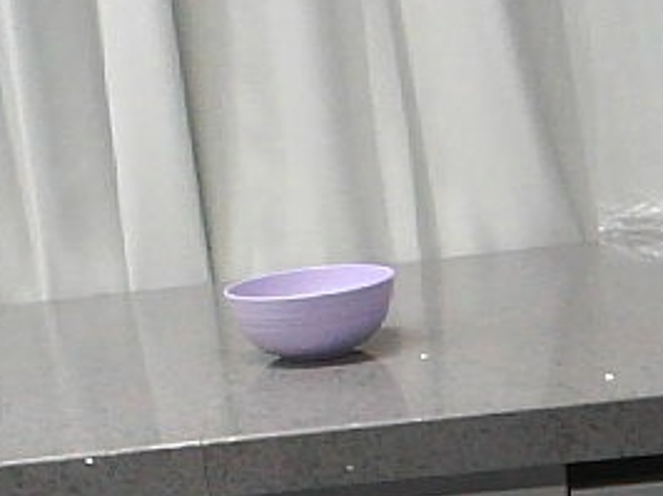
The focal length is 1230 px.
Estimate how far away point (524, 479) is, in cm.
79.0
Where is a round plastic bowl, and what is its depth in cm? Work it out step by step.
Location: (317, 312)
Edge pixels: (233, 311), (385, 311)
Size in pixels = 385 - 233 = 152 px
Actual size ≈ 11.5 cm
Depth = focal length · actual size / size in pixels = 1230 · 11.5 / 152 = 93.1 cm
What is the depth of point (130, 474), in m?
0.778
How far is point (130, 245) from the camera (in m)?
1.393
